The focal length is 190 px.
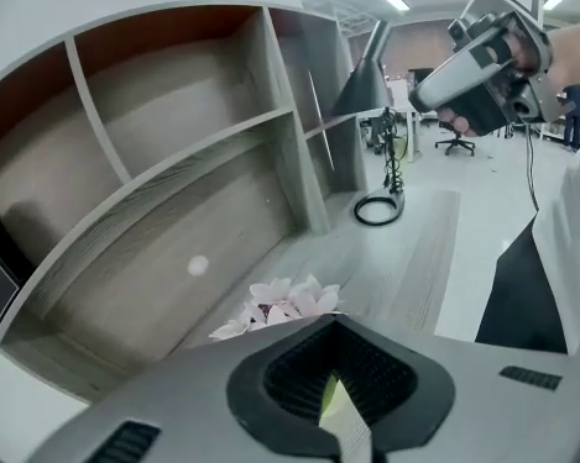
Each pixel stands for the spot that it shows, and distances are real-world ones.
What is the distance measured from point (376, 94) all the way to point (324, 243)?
388 millimetres

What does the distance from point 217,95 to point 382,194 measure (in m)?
0.544

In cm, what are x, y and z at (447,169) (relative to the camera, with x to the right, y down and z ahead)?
(182.1, -73.6, 163.4)

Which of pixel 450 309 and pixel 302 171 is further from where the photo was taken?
pixel 450 309

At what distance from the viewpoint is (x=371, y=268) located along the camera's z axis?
389 mm

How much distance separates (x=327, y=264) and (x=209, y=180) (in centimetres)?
33.3

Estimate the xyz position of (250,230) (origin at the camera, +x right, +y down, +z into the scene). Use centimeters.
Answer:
(-10.6, -0.3, 50.6)

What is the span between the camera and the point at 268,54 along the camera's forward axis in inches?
10.92

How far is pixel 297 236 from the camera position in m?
0.571

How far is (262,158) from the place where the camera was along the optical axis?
0.475 metres

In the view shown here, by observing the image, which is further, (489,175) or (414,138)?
(414,138)

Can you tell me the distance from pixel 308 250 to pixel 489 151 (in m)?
3.169

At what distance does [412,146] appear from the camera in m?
1.897

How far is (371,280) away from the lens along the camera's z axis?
1.207 feet

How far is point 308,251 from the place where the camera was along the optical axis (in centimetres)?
50.6

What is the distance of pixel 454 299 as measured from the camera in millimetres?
784

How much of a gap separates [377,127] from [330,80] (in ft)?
8.651

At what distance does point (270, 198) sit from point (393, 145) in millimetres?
399

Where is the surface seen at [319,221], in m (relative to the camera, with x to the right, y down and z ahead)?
(0.083, -0.028, 0.524)

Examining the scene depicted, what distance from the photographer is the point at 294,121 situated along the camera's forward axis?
0.348 meters

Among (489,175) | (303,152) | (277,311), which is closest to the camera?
(277,311)

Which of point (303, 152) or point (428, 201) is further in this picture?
point (428, 201)

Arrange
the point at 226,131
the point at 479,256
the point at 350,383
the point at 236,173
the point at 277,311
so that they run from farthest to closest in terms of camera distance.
1. the point at 479,256
2. the point at 236,173
3. the point at 226,131
4. the point at 277,311
5. the point at 350,383
